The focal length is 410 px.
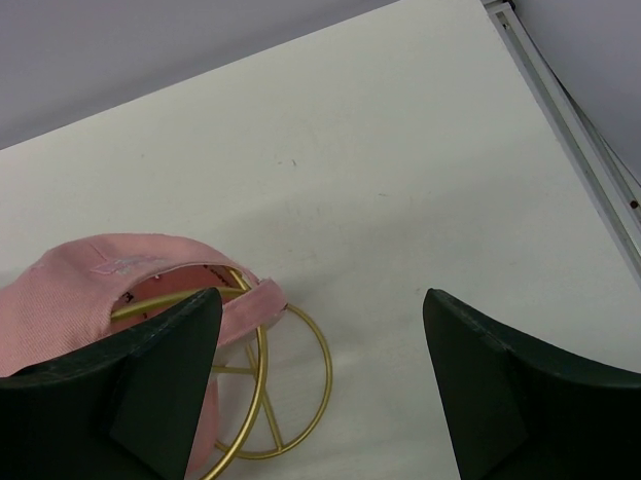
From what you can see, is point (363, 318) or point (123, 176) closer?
point (363, 318)

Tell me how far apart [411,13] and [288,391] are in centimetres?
44.2

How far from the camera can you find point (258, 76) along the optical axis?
1.625 ft

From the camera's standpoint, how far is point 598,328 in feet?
1.096

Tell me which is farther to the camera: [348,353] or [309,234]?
[309,234]

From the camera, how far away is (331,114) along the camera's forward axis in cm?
45.6

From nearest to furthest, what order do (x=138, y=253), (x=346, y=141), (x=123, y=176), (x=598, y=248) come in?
(x=138, y=253) → (x=598, y=248) → (x=346, y=141) → (x=123, y=176)

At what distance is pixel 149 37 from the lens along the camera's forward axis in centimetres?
47.3

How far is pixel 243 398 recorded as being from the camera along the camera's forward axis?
0.379 meters

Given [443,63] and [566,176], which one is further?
[443,63]

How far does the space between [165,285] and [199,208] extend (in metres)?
0.257

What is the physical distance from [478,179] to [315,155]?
0.562 ft

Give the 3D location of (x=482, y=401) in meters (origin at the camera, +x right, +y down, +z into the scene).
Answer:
(0.037, 0.037, 0.093)

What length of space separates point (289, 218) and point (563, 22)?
1.154 feet

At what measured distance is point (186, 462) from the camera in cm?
11.4

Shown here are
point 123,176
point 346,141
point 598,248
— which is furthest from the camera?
point 123,176

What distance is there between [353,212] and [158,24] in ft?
1.029

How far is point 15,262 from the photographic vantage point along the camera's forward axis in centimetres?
48.8

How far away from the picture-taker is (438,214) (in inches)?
15.51

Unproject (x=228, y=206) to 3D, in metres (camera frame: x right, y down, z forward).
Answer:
(-0.101, -0.037, 0.448)

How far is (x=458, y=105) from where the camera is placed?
0.426 m

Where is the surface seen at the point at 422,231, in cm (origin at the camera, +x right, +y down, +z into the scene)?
(9.8, -0.8, 39.2)

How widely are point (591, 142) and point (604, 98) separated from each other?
0.143 feet
